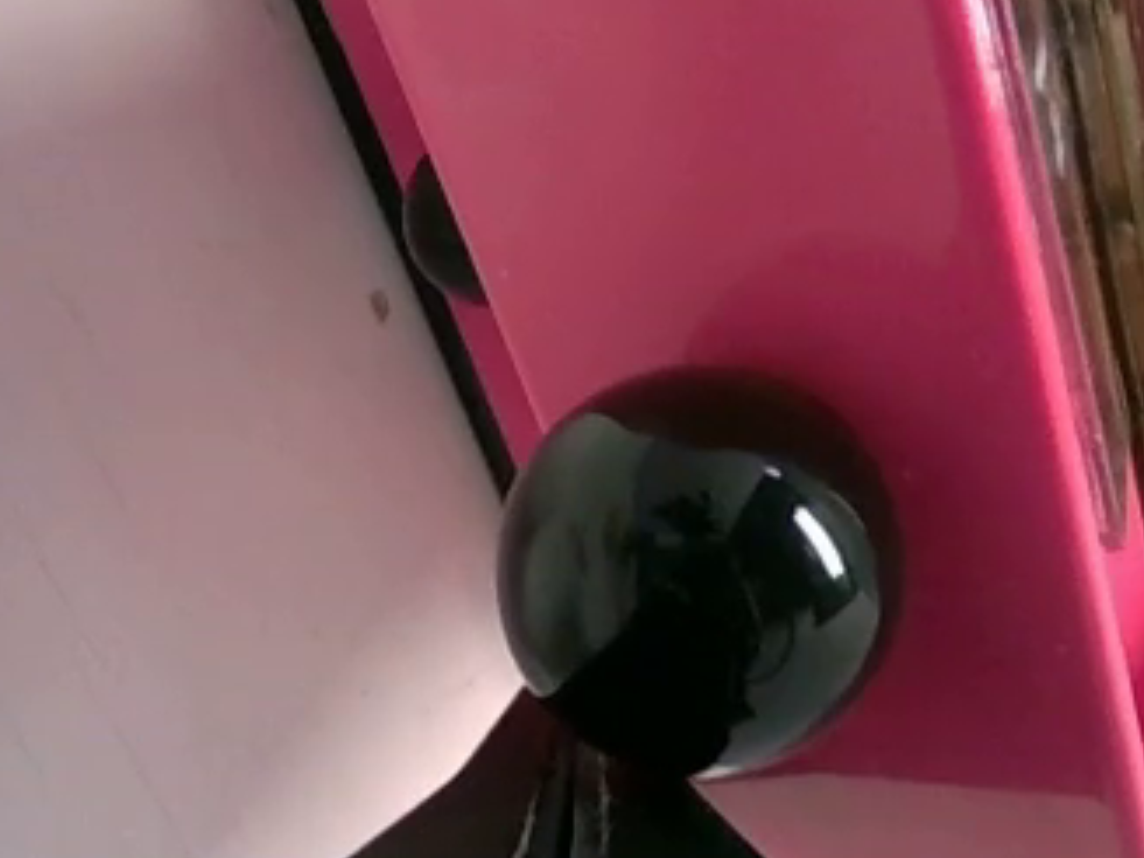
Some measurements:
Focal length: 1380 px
What does the black knob located at column 697, row 555 measure across?
2.9 centimeters
What distance separates the black knob located at column 697, row 555 from the camera?
9.4 centimeters
